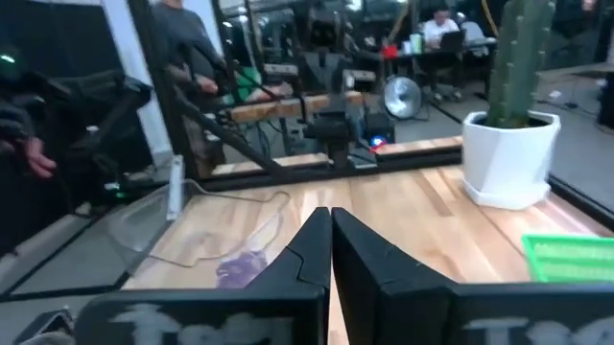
Relative to the spot at column 551, row 191, how far back does the spot at column 63, row 303 sit?
Answer: About 1243 mm
If you measured from the camera, would the spot at column 123, row 281 or the spot at column 84, row 185 be closer?
Answer: The spot at column 123, row 281
What is the depth value of the spot at column 154, row 54?
Answer: About 633 mm
Compare the depth of the spot at column 98, row 257 and the spot at column 450, row 205; which is closer to the camera?
Answer: The spot at column 450, row 205
What's the spatial distance between the spot at column 63, row 303 and the spot at column 84, row 185?
Answer: About 1559 mm
Any idea how far the spot at column 154, row 54 is from the spot at column 98, row 257?
Answer: About 2106 mm
Give an estimate of the distance between the spot at column 551, row 191 and the spot at column 450, row 205.
Answer: About 178 mm
